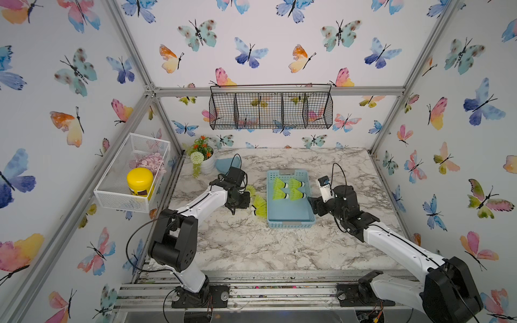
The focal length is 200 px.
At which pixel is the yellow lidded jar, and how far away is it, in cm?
(140, 180), 64.2 cm
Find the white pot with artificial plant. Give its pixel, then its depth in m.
(201, 153), 1.025 m
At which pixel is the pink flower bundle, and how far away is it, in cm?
(154, 161), 70.4 cm
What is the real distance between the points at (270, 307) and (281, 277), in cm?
11.8
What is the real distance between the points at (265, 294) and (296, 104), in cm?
83.8
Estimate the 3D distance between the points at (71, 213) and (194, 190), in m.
0.534
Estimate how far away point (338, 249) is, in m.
0.871
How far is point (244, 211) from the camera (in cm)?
97.9
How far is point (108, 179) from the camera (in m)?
0.649
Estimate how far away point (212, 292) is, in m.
0.754
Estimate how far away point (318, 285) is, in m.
0.786
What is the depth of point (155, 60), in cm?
86.7
